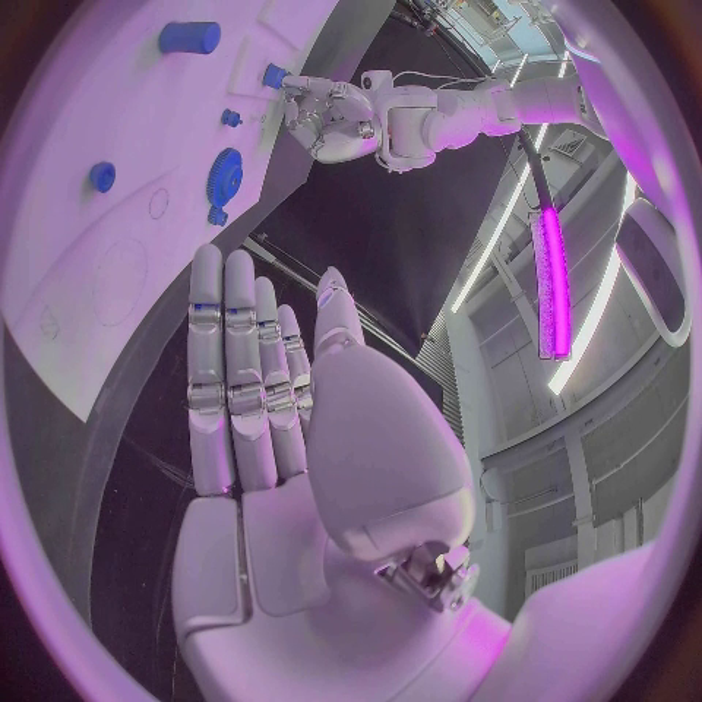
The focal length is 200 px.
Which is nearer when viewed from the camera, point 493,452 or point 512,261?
point 493,452

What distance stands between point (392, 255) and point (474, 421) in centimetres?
146.5

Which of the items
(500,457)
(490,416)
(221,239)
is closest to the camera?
(221,239)

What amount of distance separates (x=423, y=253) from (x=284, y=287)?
2.892 ft

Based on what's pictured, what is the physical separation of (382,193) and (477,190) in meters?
0.70

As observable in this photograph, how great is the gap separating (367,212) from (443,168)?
0.55 meters

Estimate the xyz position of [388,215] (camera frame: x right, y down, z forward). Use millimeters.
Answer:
(257, -625, 1028)

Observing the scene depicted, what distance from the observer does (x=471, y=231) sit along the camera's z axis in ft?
3.67

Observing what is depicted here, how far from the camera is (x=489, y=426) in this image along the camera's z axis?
5.698 ft

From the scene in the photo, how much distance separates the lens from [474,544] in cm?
106.6

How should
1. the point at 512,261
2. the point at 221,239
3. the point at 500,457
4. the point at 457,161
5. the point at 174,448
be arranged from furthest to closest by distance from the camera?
1. the point at 512,261
2. the point at 500,457
3. the point at 457,161
4. the point at 174,448
5. the point at 221,239

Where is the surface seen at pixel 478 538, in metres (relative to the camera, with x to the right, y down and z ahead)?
(1.112, 1.246, 1.108)

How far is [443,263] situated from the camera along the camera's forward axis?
120.7cm

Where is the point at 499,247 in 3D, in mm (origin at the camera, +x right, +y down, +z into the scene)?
(2442, -1289, 2371)

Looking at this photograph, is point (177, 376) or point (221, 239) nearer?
point (221, 239)

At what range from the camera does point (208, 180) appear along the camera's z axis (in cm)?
16.5

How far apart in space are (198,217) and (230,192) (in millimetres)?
48

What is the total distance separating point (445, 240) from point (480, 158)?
0.55 m

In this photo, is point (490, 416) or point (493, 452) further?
point (490, 416)

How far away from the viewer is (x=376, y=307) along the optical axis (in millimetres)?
1282

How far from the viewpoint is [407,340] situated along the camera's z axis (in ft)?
4.42

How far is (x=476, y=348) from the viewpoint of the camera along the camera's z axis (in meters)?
2.27

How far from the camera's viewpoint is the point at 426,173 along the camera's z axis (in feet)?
3.02
